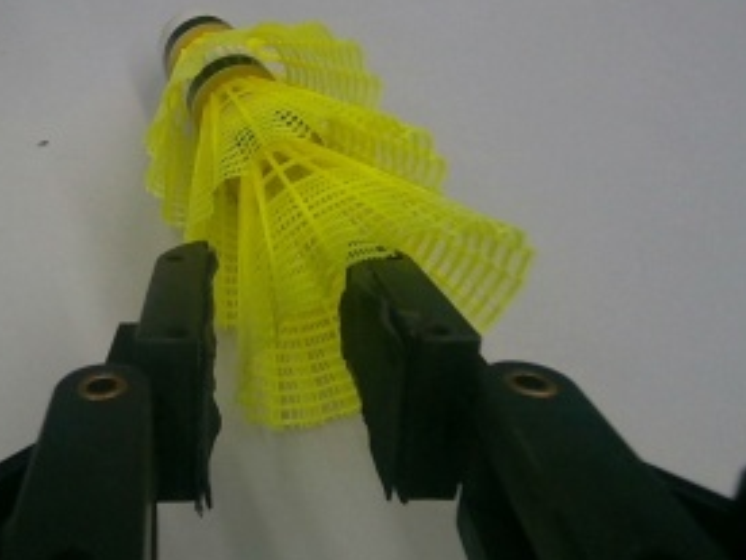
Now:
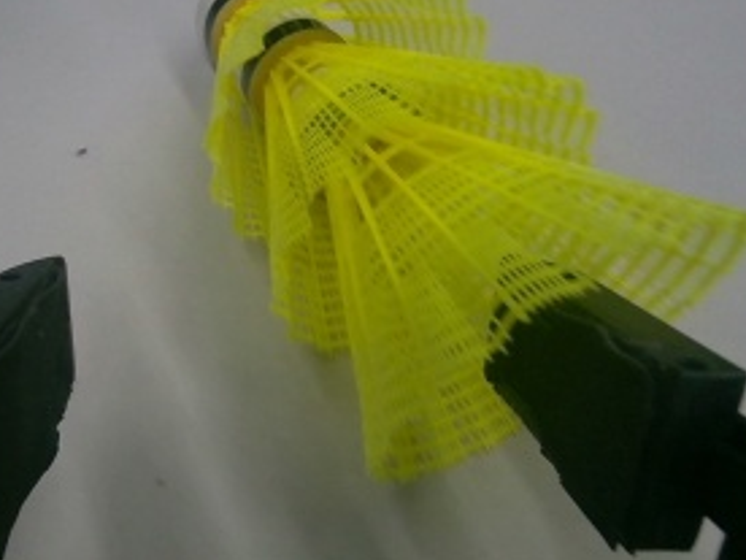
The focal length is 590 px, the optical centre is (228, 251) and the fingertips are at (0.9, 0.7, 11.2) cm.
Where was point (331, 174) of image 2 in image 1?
[243, 178]
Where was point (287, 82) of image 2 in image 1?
[221, 103]
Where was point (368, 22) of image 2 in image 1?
[297, 67]
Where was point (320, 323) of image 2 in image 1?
[221, 291]
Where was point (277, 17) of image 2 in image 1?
[223, 50]
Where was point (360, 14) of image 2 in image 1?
[291, 60]
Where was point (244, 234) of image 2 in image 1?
[170, 223]
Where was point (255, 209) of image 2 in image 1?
[182, 204]
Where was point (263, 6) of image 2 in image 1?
[214, 40]
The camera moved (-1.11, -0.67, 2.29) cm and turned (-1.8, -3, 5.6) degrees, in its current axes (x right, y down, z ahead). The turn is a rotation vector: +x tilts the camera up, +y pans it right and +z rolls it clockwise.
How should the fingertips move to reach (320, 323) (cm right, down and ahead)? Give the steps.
Match in image 1: (221, 291)
Lens distortion: small
With the camera's turn undone = (221, 291) rotated by (1.8, 3, -5.6) degrees = (255, 271)
Disparity in x = 255 - 320 = -65 px
Pixels from centre = 255 - 228 = 27 px
Depth = (focal length * move right - pixels from centre * move ahead) / disparity = (590 * (-1.11) - 27 * 2.29) / (-65) = (-654.9 - 61.83) / (-65) = -716.73 / (-65) = 11.0 cm
Right of the camera = (x - centre x) * depth / focal length = (320 - 228) * 11.0 / 590 = 1.7 cm
Down from the camera = (y - centre y) * depth / focal length = (323 - 251) * 11.0 / 590 = 1.3 cm
Offset = (right, down, depth) - fingertips = (1.7, 1.3, 11.0) - (0.9, 0.7, 11.2) = (0.8, 0.6, -0.2) cm
Would closing now pinch that exact spot? yes
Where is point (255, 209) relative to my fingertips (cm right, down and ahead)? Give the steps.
Match in image 1: (182, 204)
Lens distortion: small
With the camera's turn undone = (182, 204) rotated by (1.8, 3, -5.6) degrees = (208, 189)
Disparity in x = 208 - 255 = -47 px
Pixels from centre = 208 - 228 = -20 px
Depth = (focal length * move right - pixels from centre * move ahead) / disparity = (590 * (-1.11) - (-20) * 2.29) / (-47) = (-654.9 - (-45.8)) / (-47) = -609.1 / (-47) = 13.0 cm
Right of the camera = (x - centre x) * depth / focal length = (255 - 228) * 13.0 / 590 = 0.6 cm
Down from the camera = (y - centre y) * depth / focal length = (209 - 251) * 13.0 / 590 = -0.9 cm
Offset = (right, down, depth) - fingertips = (0.6, -0.9, 13.0) - (0.9, 0.7, 11.2) = (-0.3, -1.6, 1.8) cm
Would closing now pinch that exact spot? no
